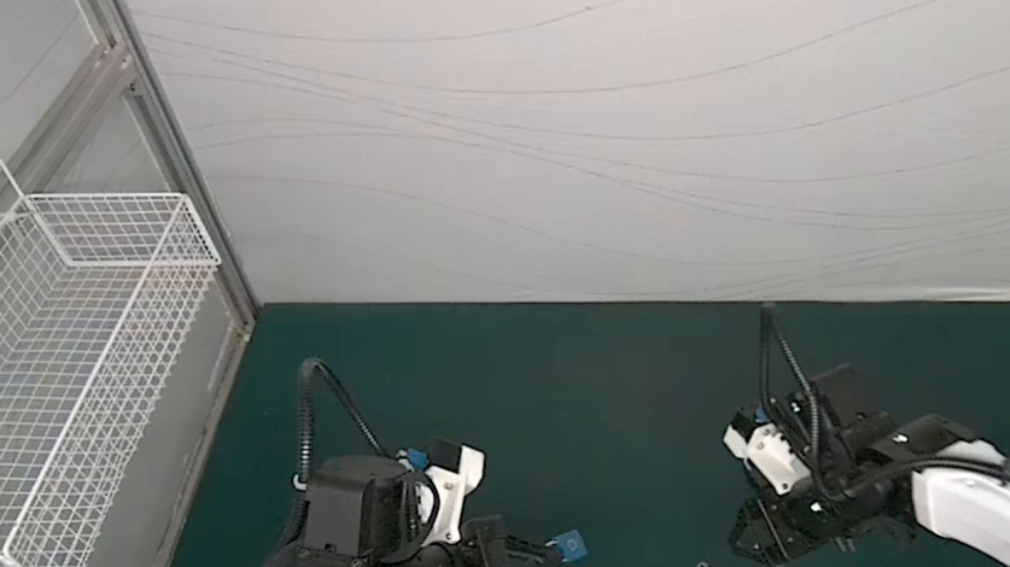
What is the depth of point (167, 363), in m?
0.738
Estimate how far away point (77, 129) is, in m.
0.848
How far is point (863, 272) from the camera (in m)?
1.213
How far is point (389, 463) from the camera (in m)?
0.635
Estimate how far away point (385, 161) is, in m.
1.076
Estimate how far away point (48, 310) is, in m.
0.795
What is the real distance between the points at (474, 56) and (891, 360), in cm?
66.1
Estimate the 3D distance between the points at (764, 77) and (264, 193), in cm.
64.1
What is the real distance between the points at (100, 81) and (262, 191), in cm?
24.5
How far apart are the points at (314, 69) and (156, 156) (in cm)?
22.5
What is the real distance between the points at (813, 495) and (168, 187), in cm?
85.6
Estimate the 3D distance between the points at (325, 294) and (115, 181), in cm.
32.3
